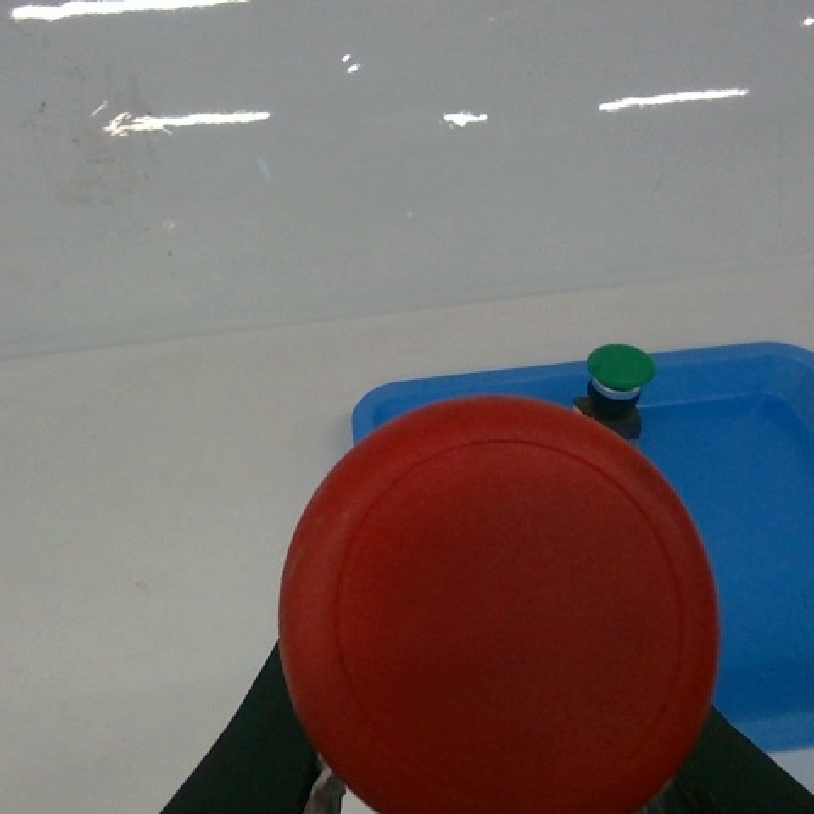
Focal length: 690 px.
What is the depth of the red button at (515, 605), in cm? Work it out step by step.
Actual size ≈ 4.0 cm
Opposite edges: (280, 605), (718, 605)
Apparent size = 718 − 280 = 438 px
Distance = focal length × actual size / apparent size = 690 × 4.0 / 438 = 6.3 cm
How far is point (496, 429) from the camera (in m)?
0.07
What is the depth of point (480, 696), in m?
0.06
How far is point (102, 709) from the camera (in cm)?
34.4
